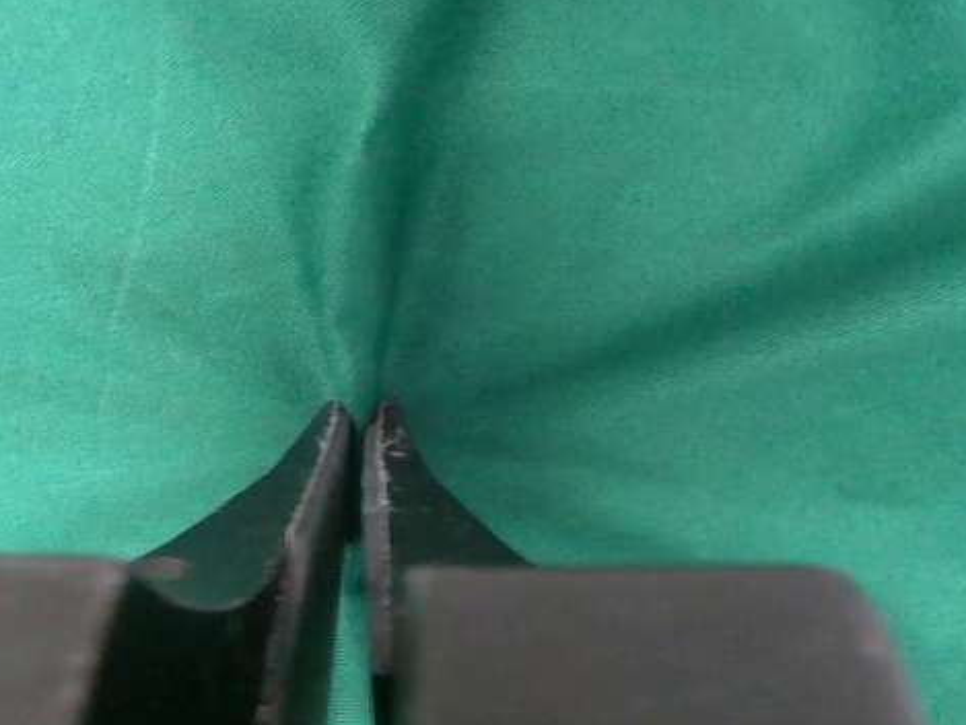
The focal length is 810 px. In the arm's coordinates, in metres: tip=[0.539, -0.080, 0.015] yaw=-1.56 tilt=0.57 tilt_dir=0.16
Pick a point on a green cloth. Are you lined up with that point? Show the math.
Green cloth: pixel (625, 143)
Going straight down, the gripper lands at: (360, 419)
Gap right in the picture ≈ 0.043 m
Gap up in the picture ≈ 0.052 m
Picture right, in the arm's axes = (cos(yaw), sin(yaw)) = (cos(-1.56), sin(-1.56)) = (0.011, -1.000)
Picture up, in the arm's axes = (-sin(yaw), cos(yaw)) = (1.000, 0.011)
Move = gap right × picture right + gap up × picture up = 0.043 × (0.011, -1.000) + 0.052 × (1.000, 0.011) = (0.052, -0.042) m
Goal = tip + move = (0.539, -0.080) + (0.052, -0.042) = (0.591, -0.122) m
Length of the move = √(0.052² + (-0.042)²) = 0.067 m
Lined up (within 0.02 m)? 0.067 ≥ 0.02, so no
